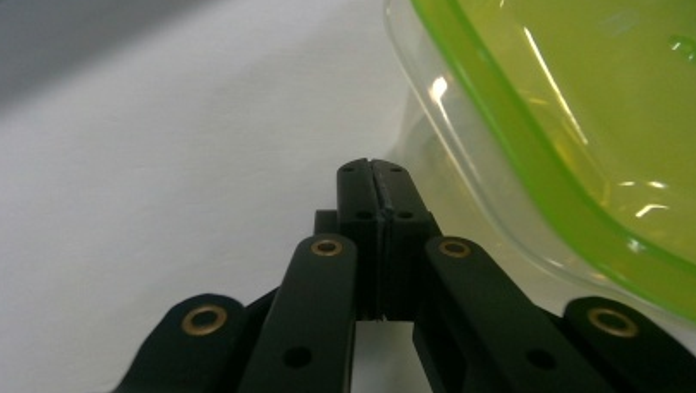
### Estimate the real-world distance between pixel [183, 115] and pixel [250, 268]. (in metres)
Estimated: 0.055 m.

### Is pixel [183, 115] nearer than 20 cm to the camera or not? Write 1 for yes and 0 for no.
1

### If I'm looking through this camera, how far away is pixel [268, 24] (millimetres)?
138 mm or so.

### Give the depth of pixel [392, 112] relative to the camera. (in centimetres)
Depth: 13.0 cm.

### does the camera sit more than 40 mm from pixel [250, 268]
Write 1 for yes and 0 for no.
1

